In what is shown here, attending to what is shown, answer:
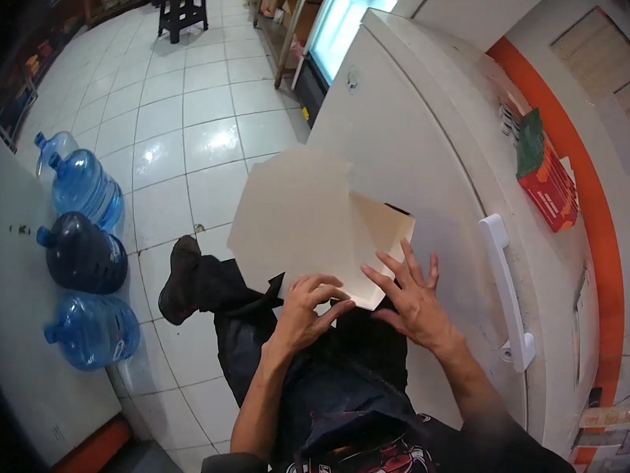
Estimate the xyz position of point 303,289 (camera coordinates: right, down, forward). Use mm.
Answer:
(-18, 83, 370)

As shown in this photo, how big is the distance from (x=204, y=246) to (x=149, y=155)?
1.952 ft

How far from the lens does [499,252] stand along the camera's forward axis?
0.936 feet

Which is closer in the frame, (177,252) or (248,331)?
(248,331)

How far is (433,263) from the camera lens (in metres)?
0.345

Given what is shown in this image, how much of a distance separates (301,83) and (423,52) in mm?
868

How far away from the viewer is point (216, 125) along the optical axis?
1.116 m

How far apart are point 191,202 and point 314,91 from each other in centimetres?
77.1

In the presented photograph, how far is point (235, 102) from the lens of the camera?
46.66 inches

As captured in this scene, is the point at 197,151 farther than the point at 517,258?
Yes

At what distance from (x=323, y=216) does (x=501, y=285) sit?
0.323 m

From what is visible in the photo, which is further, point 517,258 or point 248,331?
point 248,331

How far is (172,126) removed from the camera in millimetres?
1041

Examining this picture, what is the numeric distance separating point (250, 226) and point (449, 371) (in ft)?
1.348

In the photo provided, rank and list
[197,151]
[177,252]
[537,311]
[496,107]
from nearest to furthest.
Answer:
1. [537,311]
2. [496,107]
3. [177,252]
4. [197,151]

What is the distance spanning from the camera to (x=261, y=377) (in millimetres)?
310

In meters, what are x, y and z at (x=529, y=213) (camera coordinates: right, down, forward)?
(0.379, -0.043, 0.303)

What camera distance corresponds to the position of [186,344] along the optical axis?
831 mm

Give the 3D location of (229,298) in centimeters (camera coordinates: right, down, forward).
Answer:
(-17.7, 12.5, 46.3)

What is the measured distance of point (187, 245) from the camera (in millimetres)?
556

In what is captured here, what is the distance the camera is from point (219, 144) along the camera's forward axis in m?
1.086

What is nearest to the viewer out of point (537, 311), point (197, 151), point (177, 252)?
point (537, 311)

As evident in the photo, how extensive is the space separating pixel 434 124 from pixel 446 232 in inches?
8.51
